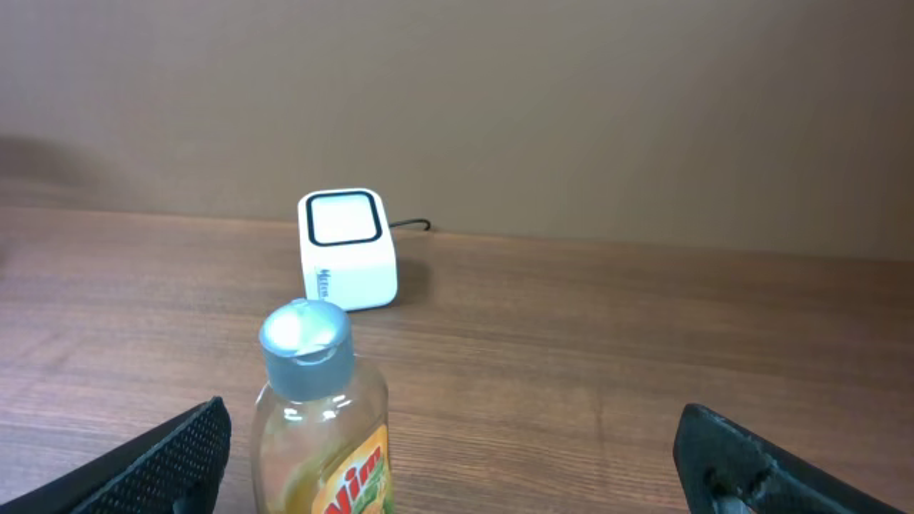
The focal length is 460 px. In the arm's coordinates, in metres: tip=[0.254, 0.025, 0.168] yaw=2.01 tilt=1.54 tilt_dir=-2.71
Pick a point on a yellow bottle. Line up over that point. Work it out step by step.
Yellow bottle: at (319, 437)
Going straight down, the gripper lands: below the image
Error right in the image ≈ -0.046 m
Error up in the image ≈ 0.048 m
Image right, in the arm's axes = (cos(yaw), sin(yaw)) = (cos(2.01), sin(2.01)) = (-0.425, 0.905)
Image up, in the arm's axes = (-sin(yaw), cos(yaw)) = (-0.905, -0.425)
Move = error right × image right + error up × image up = -0.046 × (-0.425, 0.905) + 0.048 × (-0.905, -0.425) = (-0.024, -0.062) m
Target = tip + move = (0.254, 0.025) + (-0.024, -0.062) = (0.230, -0.037) m
Length of the move = √((-0.024)² + (-0.062)²) = 0.066 m
Lined up before moving (within 0.02 m)? 0.066 ≥ 0.02, so no
